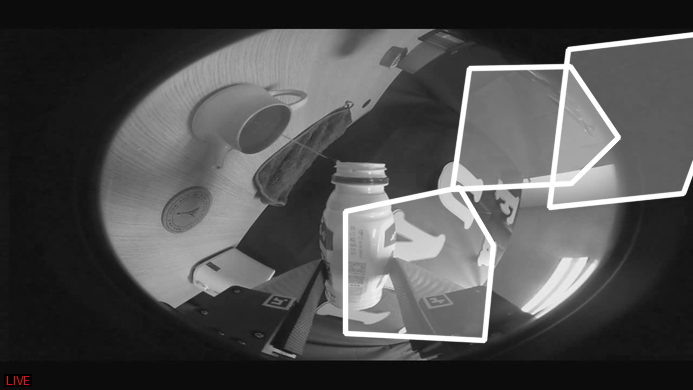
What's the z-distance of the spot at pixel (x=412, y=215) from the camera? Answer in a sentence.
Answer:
The spot at pixel (x=412, y=215) has a depth from the camera of 61.8 centimetres.
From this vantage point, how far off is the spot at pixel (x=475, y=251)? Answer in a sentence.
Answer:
The spot at pixel (x=475, y=251) is at a depth of 65.6 centimetres.
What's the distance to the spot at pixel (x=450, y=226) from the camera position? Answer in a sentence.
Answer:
The spot at pixel (x=450, y=226) appears at a camera distance of 63.7 centimetres.
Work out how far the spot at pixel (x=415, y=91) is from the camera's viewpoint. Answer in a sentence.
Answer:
The distance from the camera to the spot at pixel (x=415, y=91) is 60.0 centimetres.
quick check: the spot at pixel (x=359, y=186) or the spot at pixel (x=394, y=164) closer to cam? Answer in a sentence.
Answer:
Measured from the camera, the closer of the spot at pixel (x=359, y=186) and the spot at pixel (x=394, y=164) is the spot at pixel (x=359, y=186).
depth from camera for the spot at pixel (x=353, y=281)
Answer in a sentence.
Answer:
From the viewpoint of this photo, the spot at pixel (x=353, y=281) is 12.3 centimetres away.
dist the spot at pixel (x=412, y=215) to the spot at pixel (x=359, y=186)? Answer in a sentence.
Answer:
A straight line from the spot at pixel (x=412, y=215) to the spot at pixel (x=359, y=186) would be 56.9 centimetres long.
